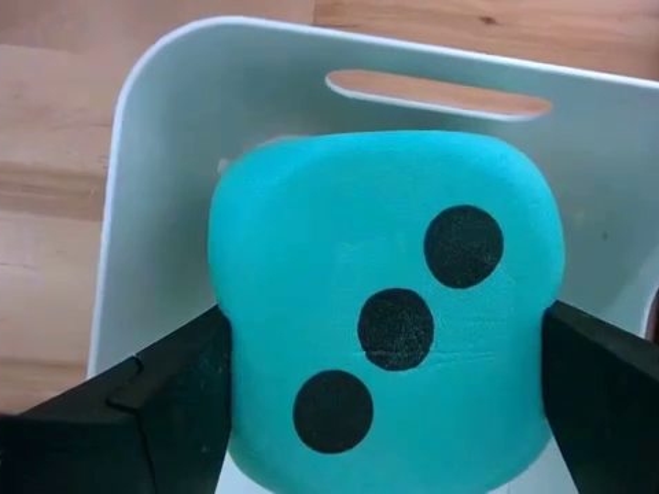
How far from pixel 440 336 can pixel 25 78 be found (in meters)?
0.183

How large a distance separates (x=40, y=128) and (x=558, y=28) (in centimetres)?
20.8

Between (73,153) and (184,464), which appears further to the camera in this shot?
(73,153)

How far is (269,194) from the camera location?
0.292ft

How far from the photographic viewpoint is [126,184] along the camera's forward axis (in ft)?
0.319

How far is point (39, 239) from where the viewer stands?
17.9 cm

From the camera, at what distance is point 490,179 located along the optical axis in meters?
0.090

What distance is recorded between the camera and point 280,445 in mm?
90

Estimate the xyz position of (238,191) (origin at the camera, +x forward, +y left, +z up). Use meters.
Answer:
(0.090, 0.018, 0.011)

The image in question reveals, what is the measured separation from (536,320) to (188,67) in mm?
91

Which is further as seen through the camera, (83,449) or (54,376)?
(54,376)

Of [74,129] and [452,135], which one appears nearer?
[452,135]

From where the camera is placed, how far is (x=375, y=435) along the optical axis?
9.1 centimetres

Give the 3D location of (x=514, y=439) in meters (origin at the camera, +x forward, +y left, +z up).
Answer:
(0.092, -0.039, -0.041)

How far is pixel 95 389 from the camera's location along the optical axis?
2.57 inches

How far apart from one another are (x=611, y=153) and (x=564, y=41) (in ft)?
0.286

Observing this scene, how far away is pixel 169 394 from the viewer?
68 mm

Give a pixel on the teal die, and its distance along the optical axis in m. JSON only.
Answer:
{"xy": [386, 364], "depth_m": 0.090}
